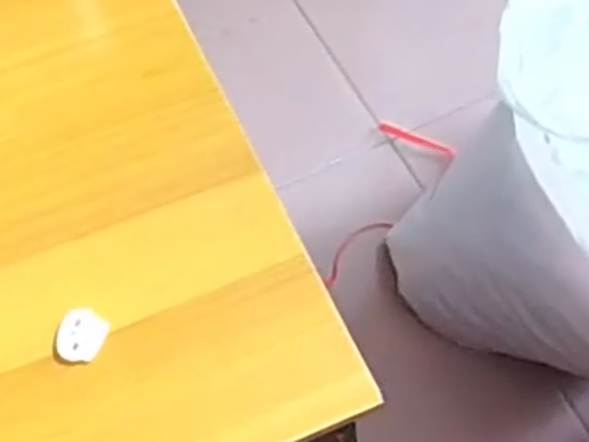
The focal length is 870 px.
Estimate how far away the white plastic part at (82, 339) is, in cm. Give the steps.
Endpoints: (55, 335), (108, 335)
Physical size: about 2.3 cm
Size in pixels = 108 - 55 = 53 px
Depth = focal length * physical size / size in pixels = 870 * 2.3 / 53 = 37.8 cm
